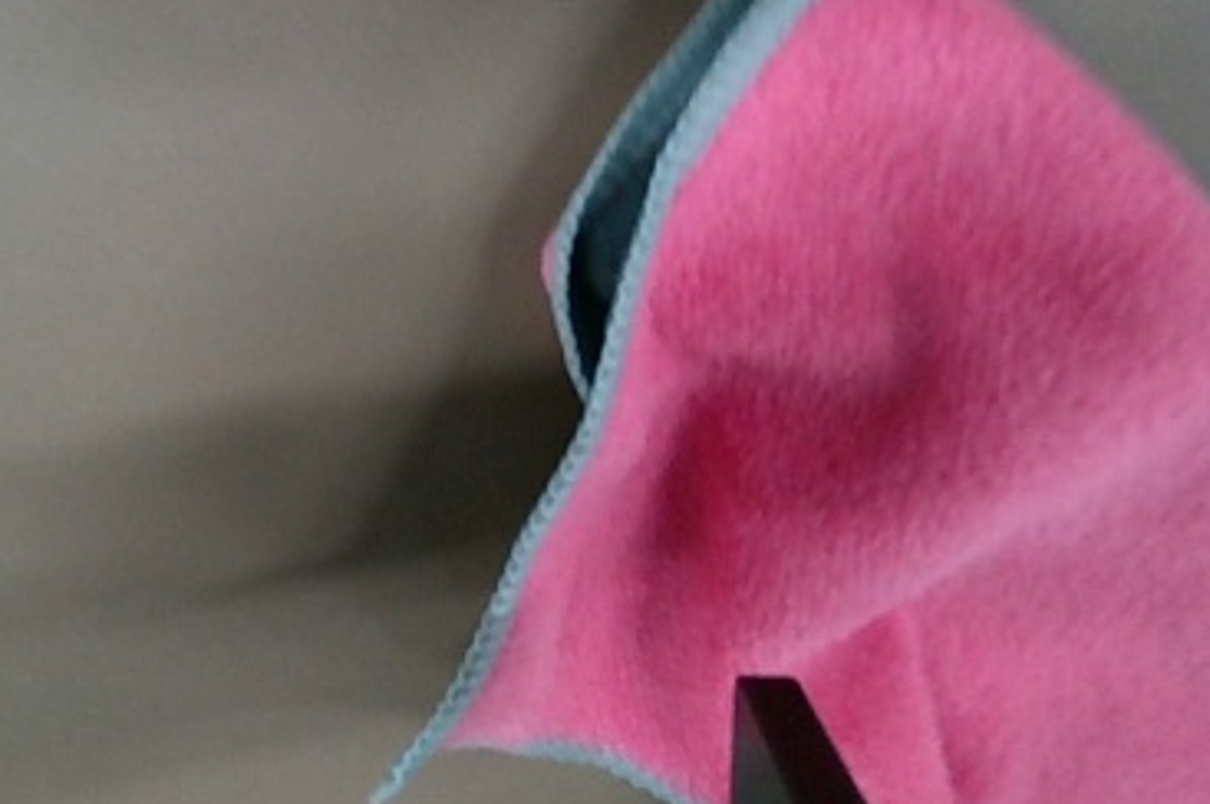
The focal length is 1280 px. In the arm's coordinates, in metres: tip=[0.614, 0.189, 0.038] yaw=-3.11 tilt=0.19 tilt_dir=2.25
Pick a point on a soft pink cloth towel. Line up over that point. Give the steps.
Soft pink cloth towel: pixel (974, 466)
Spot straight below the gripper: (352, 542)
Error right in the image: about 0.088 m
Error up in the image: about 0.020 m
Image right, in the arm's axes = (cos(yaw), sin(yaw)) = (cos(-3.11), sin(-3.11)) = (-1.000, -0.032)
Image up, in the arm's axes = (-sin(yaw), cos(yaw)) = (0.032, -1.000)
Move = error right * image right + error up * image up = 0.088 * (-1.000, -0.032) + 0.020 * (0.032, -1.000) = (-0.087, -0.023) m
Goal = tip + move = (0.614, 0.189) + (-0.087, -0.023) = (0.527, 0.166) m
Length of the move = sqrt((-0.087)^2 + (-0.023)^2) = 0.090 m
Already lined up (within 0.02 m)? 0.090 >= 0.02, so no
